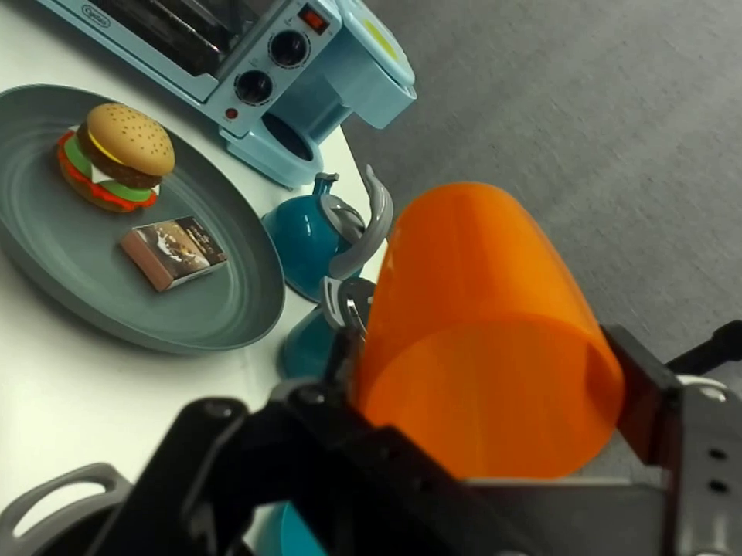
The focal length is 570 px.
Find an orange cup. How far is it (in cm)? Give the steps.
Location: (481, 262)
Opposite edges: (372, 305), (621, 369)
Size in the image = √((621 - 372)² + (369 - 305)²) = 257 px
Actual size ≈ 6.9 cm
Distance from the camera = focal length × actual size / size in the image = 570 × 6.9 / 257 = 15.3 cm
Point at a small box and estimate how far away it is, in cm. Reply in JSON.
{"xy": [175, 251], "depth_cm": 42.4}
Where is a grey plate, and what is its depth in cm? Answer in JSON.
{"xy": [209, 317], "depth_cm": 43.5}
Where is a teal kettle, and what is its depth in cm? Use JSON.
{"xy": [308, 243], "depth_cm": 57.3}
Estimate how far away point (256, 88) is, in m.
0.600
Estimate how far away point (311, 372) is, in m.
0.460
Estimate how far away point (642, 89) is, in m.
1.119
